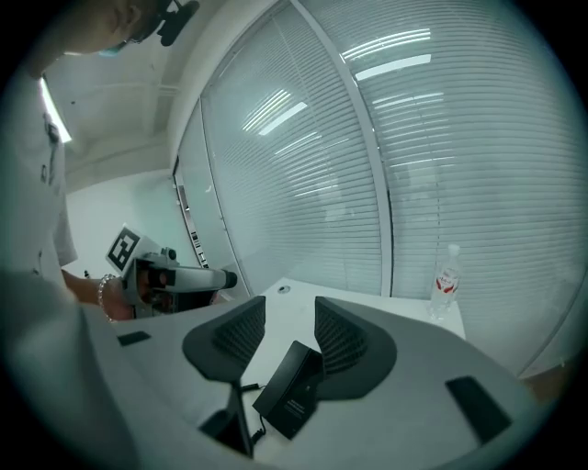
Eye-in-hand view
Along the optical axis, pixel (184,183) is offset behind pixel (369,187) by 116.8 cm.
Pixel (195,220) lies at roughly 163.8 cm from the camera.
Pixel (356,195) lies at roughly 46.7 cm from the camera.
Pixel (370,138) has a depth from the camera of 33.7 cm.
